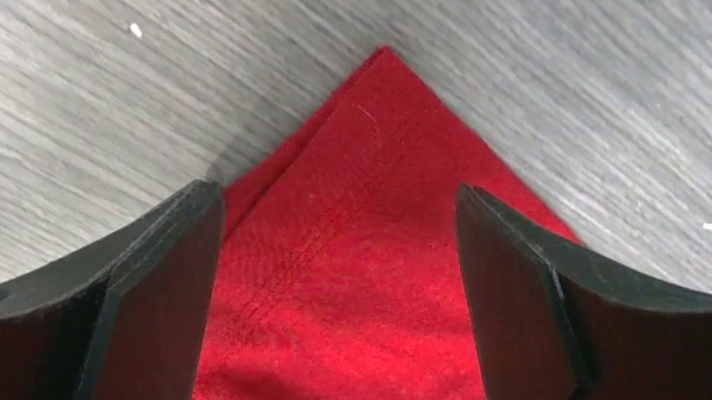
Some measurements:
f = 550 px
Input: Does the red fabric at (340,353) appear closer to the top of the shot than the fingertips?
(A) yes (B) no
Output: B
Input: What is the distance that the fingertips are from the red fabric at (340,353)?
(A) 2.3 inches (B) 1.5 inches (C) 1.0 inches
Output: A
